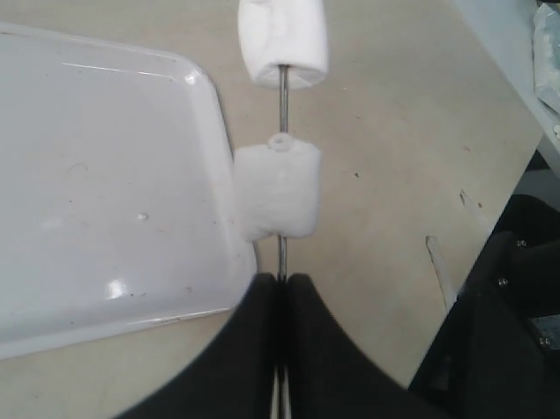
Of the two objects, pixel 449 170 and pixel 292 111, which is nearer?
pixel 292 111

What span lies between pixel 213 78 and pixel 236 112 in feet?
0.108

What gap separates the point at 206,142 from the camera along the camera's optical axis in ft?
1.041

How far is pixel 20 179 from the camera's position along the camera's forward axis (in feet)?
0.779

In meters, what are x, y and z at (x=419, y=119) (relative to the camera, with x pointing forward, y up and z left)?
(0.511, 0.107, -0.165)

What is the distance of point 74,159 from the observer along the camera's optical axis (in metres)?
0.258

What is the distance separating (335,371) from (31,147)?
9.35 inches

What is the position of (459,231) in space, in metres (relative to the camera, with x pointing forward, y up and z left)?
(0.467, -0.023, -0.190)

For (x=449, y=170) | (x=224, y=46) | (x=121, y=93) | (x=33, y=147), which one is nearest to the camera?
(x=33, y=147)

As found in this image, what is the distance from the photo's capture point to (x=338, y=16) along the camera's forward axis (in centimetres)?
49.7

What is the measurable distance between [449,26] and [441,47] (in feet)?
0.251

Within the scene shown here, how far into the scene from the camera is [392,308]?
1.201ft

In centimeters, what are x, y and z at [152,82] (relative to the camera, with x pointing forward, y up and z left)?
(31.1, 9.2, 9.3)

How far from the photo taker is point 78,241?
0.796 ft

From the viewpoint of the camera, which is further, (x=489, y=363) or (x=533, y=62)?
(x=533, y=62)

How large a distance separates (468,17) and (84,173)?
72.7cm

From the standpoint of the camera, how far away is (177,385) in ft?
0.223

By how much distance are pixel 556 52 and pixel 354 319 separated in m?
0.748

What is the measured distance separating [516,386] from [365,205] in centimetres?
21.5

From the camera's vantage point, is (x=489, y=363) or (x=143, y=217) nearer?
(x=143, y=217)

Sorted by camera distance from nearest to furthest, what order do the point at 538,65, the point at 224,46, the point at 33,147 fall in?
1. the point at 33,147
2. the point at 224,46
3. the point at 538,65

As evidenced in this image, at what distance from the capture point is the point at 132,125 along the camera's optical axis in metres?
0.289

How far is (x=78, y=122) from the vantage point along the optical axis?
10.55 inches
